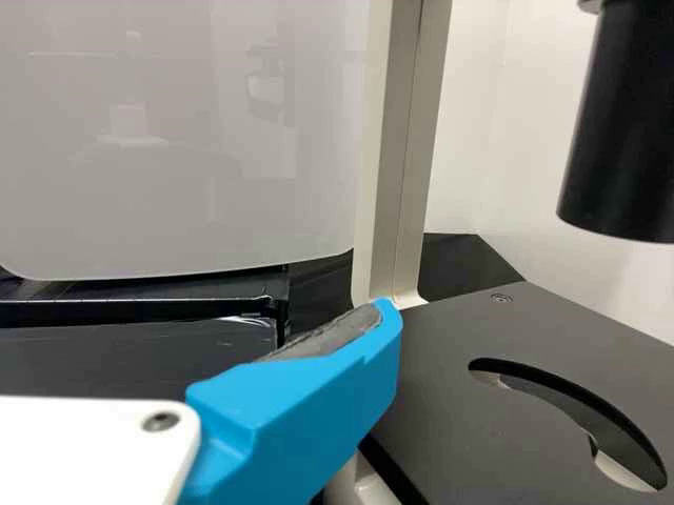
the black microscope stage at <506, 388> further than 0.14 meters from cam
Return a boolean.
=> true
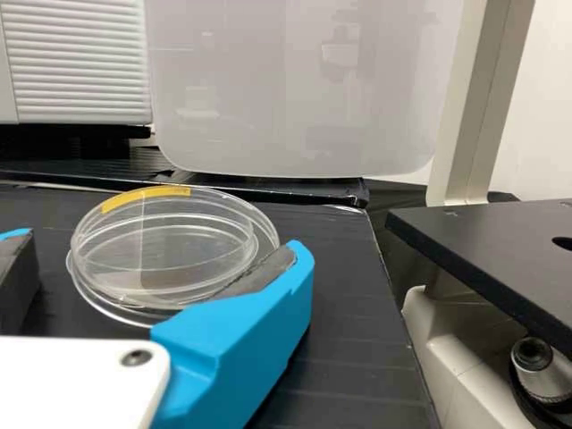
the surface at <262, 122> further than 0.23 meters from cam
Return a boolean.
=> true
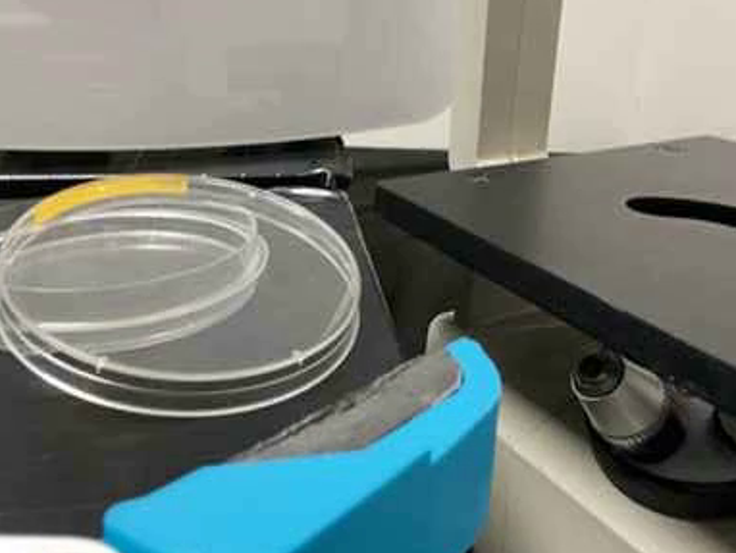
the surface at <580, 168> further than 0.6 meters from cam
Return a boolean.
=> false
